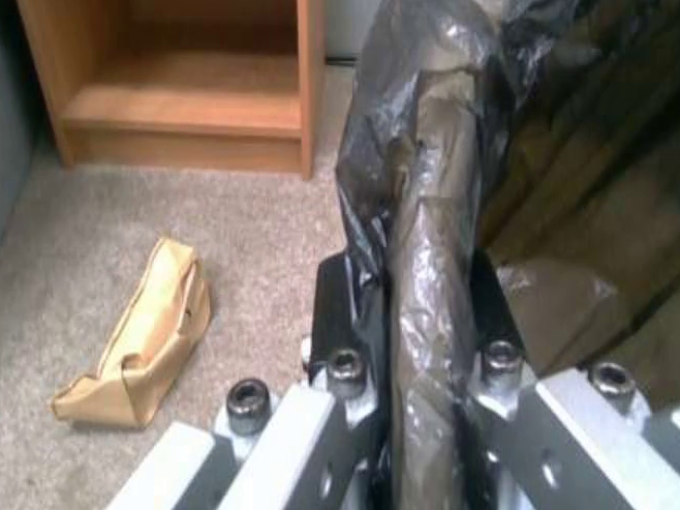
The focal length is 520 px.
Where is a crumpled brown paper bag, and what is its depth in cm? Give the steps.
Position in the image: (142, 336)
Edge pixels: (116, 327), (181, 370)
Size in pixels = sqrt((181 - 116)^2 + (370 - 327)^2) = 78 px
Real size ≈ 7.8 cm
Distance = focal length * real size / size in pixels = 520 * 7.8 / 78 = 52.0 cm
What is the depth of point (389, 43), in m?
0.138
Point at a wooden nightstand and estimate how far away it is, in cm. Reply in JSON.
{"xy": [166, 57], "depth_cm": 88.6}
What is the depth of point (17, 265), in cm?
64.2
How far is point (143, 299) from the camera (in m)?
0.558
